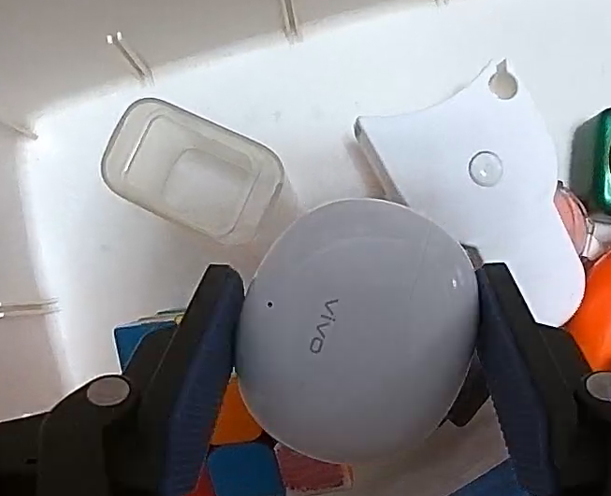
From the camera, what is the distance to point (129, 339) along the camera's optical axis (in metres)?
0.149

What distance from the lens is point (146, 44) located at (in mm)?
182

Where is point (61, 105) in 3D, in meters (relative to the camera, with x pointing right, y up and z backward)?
(-0.095, 0.051, -0.202)

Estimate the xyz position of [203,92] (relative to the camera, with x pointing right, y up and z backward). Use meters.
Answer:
(-0.038, 0.056, -0.204)

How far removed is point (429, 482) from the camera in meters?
0.194

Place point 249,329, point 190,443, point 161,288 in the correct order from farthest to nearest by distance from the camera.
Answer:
point 161,288 > point 249,329 > point 190,443

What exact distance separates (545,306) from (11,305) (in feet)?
0.564

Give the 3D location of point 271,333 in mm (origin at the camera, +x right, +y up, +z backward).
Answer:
(-6, -16, -108)

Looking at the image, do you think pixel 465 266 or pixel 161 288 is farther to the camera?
pixel 161 288

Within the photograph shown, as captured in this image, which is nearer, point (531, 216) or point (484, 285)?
point (484, 285)

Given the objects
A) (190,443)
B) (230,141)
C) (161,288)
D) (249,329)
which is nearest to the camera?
(190,443)

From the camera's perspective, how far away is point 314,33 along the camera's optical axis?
0.201 m

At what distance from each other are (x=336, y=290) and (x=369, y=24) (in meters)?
0.133

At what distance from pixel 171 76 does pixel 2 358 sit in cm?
11.8

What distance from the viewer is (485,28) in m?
0.199

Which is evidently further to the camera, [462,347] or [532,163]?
[532,163]

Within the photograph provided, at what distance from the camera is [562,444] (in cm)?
7.3

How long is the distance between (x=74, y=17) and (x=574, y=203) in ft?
0.572

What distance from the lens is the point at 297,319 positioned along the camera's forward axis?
0.106m

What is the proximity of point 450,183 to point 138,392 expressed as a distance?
11.1 centimetres

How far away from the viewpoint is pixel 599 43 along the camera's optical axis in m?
0.196

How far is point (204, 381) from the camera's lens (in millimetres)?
98

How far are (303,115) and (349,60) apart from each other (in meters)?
0.027
